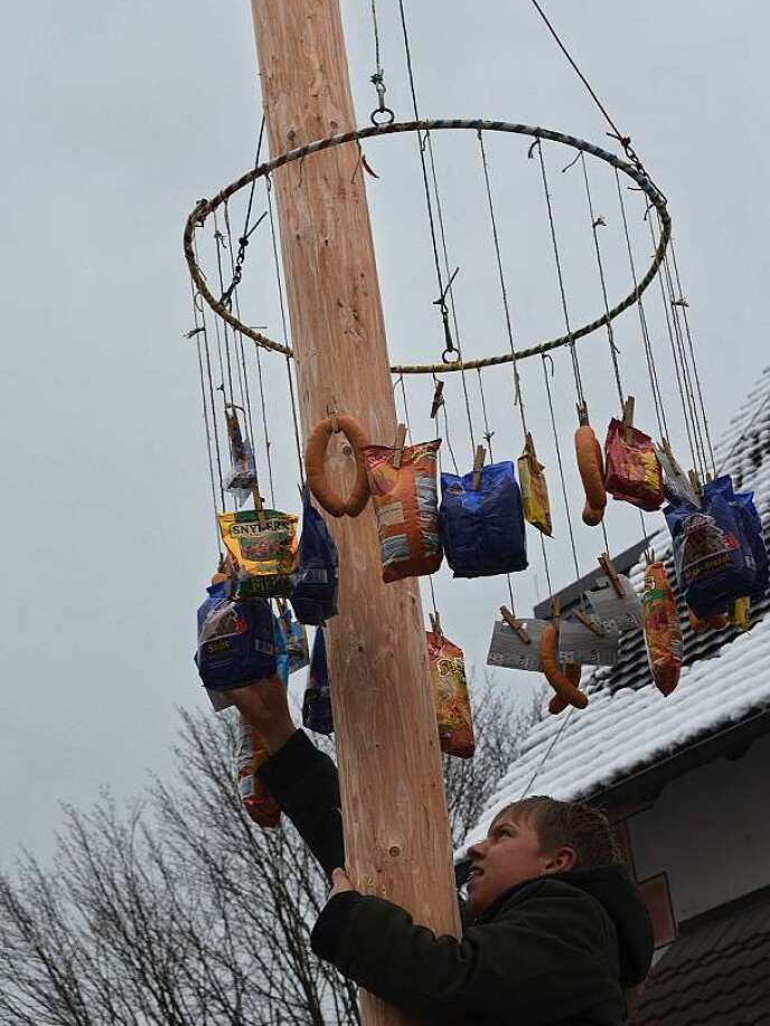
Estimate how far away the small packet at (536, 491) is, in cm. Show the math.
Endpoints: (528, 433), (542, 535)
Actual span ~ 23.1 cm
Span in pixels = sqrt((542 - 528)**2 + (535 - 433)**2) = 103 px
Focal length ~ 1770 px
Depth = focal length * actual span / span in pixels = 1770 * 23.1 / 103 = 397.0 cm
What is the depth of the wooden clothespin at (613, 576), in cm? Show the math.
Endpoints: (600, 555), (624, 596)
Actual span ~ 12.6 cm
Span in pixels = sqrt((624 - 600)**2 + (596 - 555)**2) = 48 px
Depth = focal length * actual span / span in pixels = 1770 * 12.6 / 48 = 464.6 cm
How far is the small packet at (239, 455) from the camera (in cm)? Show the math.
Endpoints: (235, 406), (236, 507)
Actual span ~ 23.3 cm
Span in pixels = sqrt((236 - 235)**2 + (507 - 406)**2) = 101 px
Depth = focal length * actual span / span in pixels = 1770 * 23.3 / 101 = 408.3 cm
